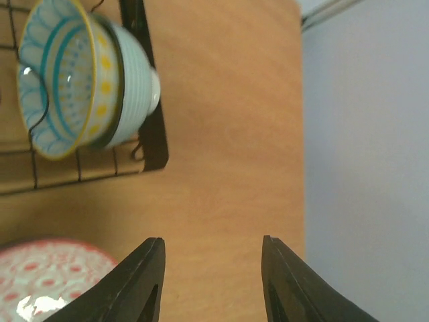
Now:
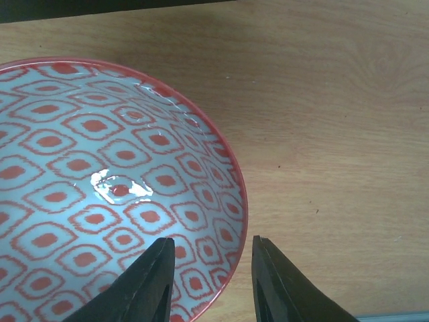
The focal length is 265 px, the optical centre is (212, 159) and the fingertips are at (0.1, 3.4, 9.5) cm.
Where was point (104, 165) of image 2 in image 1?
[30, 292]
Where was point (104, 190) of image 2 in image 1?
[28, 311]
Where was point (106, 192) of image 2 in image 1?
[30, 313]
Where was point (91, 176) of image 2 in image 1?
[18, 303]
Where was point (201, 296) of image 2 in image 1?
out of view
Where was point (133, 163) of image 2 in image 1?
[53, 287]
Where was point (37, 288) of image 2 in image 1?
out of view
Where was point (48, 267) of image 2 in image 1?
out of view
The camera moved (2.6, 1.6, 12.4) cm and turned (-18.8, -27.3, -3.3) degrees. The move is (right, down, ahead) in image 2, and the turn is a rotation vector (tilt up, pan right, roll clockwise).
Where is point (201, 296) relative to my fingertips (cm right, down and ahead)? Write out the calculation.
Same point in image 1: out of view, so can't triangulate
Depth ≈ 11.4 cm
Right of the camera = (x - centre x) * depth / focal length = (201 - 212) * 11.4 / 265 = -0.5 cm
Down from the camera = (y - centre y) * depth / focal length = (296 - 159) * 11.4 / 265 = 5.9 cm
Offset = (right, down, depth) - fingertips = (-0.5, 5.9, 11.4) - (0.1, 3.4, 9.5) = (-0.6, 2.5, 1.9) cm
Would closing now pinch that exact spot? no
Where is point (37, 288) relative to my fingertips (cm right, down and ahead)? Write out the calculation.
Same point in image 1: out of view, so can't triangulate
Depth ≈ 12.6 cm
Right of the camera ≈ -8.4 cm
Down from the camera ≈ 6.3 cm
Offset = (right, down, depth) - fingertips = (-8.4, 6.3, 12.6) - (0.1, 3.4, 9.5) = (-8.5, 2.9, 3.1) cm
Would closing now pinch that exact spot? no
